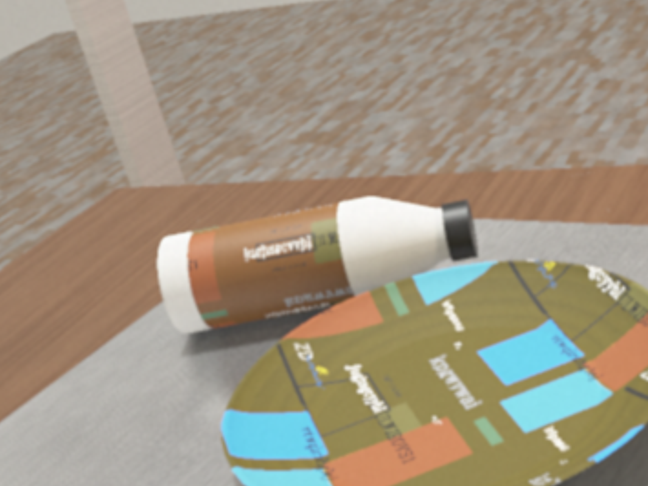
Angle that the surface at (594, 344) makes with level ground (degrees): 20
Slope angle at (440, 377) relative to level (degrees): 0
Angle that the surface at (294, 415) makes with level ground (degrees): 22
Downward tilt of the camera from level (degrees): 23
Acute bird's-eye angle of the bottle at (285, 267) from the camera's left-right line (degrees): 6
